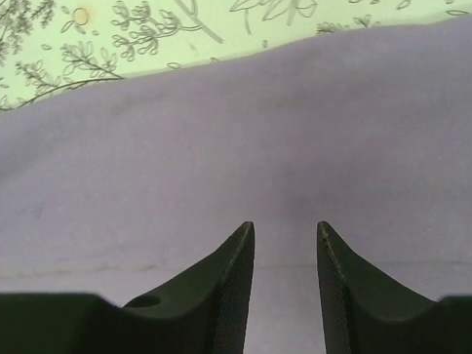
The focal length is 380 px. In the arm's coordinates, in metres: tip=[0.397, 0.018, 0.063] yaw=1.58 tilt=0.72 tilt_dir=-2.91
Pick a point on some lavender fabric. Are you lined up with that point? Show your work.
Lavender fabric: pixel (412, 137)
Where the gripper would land if lowered vertically: (305, 201)
Error right in the picture ≈ 0.051 m
Error up in the picture ≈ 0.034 m
Picture right, in the arm's axes = (cos(yaw), sin(yaw)) = (cos(1.58), sin(1.58)) = (-0.009, 1.000)
Picture up, in the arm's axes = (-sin(yaw), cos(yaw)) = (-1.000, -0.009)
Move = error right × picture right + error up × picture up = 0.051 × (-0.009, 1.000) + 0.034 × (-1.000, -0.009) = (-0.034, 0.051) m
Target = tip + move = (0.397, 0.018) + (-0.034, 0.051) = (0.363, 0.069) m
Length of the move = √((-0.034)² + 0.051²) = 0.061 m
Lined up (within 0.02 m)? 0.061 ≥ 0.02, so no
